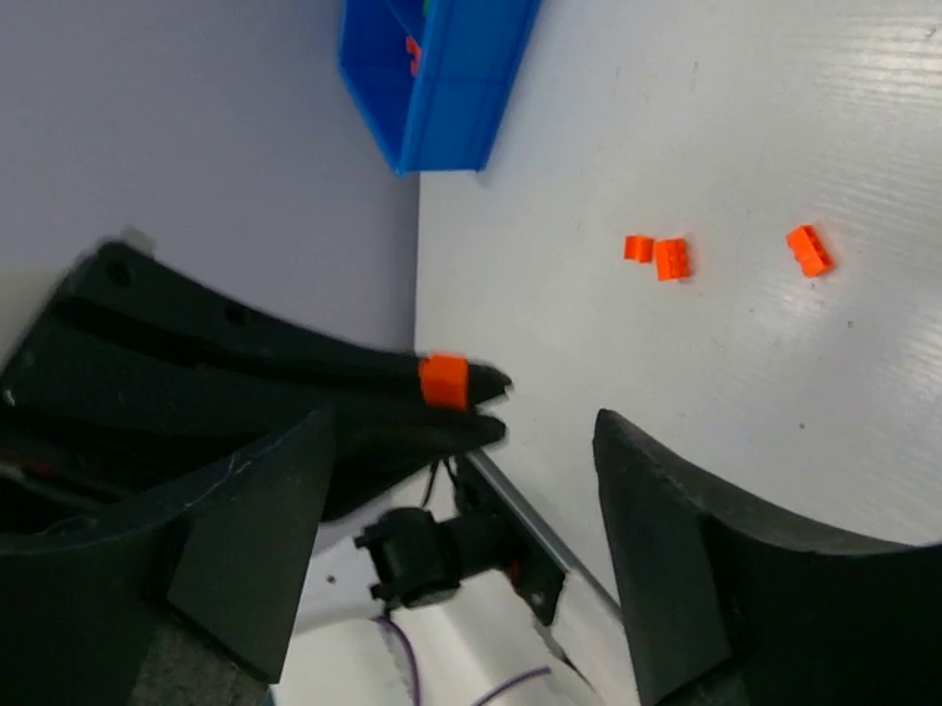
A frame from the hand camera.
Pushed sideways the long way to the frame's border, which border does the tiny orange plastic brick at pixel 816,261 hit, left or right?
left
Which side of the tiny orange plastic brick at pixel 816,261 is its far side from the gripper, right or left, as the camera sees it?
right
